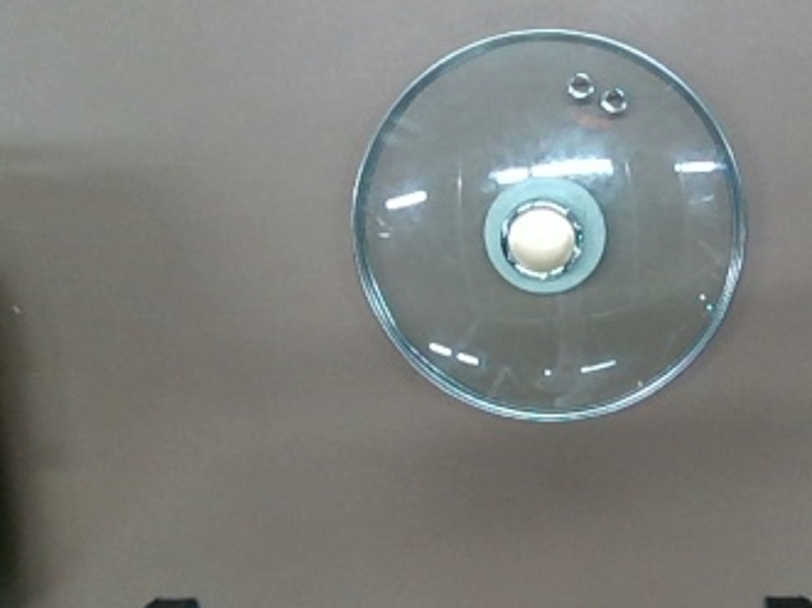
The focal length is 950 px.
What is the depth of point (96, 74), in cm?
58.3
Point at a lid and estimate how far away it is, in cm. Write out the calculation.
Pixel: (550, 224)
Endpoints: (354, 225), (744, 225)
Apparent size = 744 - 354 = 390 px
True size ≈ 23.7 cm
Distance from the camera = focal length × true size / apparent size = 950 × 23.7 / 390 = 57.7 cm
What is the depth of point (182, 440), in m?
0.616
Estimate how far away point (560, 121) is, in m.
0.570
